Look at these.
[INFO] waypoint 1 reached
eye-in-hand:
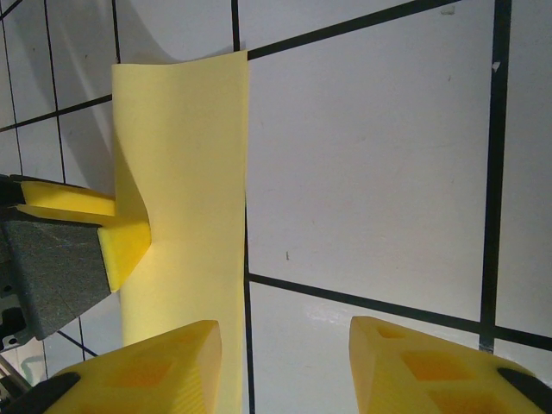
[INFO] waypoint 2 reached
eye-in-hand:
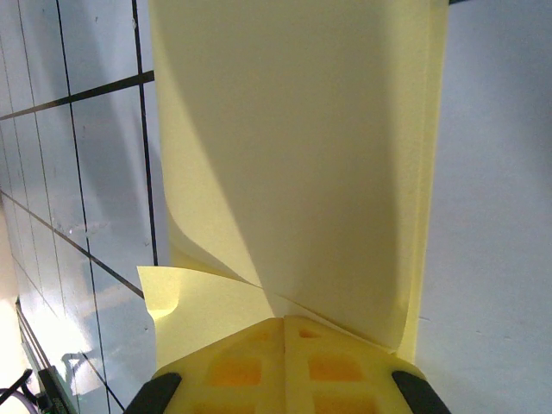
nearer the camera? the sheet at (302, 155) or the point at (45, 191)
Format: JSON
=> {"estimate": "sheet at (302, 155)"}
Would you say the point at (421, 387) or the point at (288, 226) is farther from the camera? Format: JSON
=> {"estimate": "point at (288, 226)"}
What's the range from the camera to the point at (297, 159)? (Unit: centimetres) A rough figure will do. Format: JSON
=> {"estimate_cm": 8}
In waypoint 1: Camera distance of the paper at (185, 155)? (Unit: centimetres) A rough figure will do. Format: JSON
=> {"estimate_cm": 18}
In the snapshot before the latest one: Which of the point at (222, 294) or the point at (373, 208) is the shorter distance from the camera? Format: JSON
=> {"estimate": "point at (373, 208)"}
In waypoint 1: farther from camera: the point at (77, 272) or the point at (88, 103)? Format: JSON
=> {"estimate": "point at (88, 103)"}
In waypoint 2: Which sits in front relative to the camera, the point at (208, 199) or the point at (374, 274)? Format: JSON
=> {"estimate": "point at (374, 274)"}
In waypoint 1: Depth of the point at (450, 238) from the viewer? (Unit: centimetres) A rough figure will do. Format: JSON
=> {"estimate_cm": 11}
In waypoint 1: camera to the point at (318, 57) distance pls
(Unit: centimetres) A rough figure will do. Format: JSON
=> {"estimate_cm": 13}
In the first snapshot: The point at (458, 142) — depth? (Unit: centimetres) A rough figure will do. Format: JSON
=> {"estimate_cm": 10}
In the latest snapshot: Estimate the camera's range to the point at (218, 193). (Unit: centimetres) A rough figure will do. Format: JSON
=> {"estimate_cm": 11}
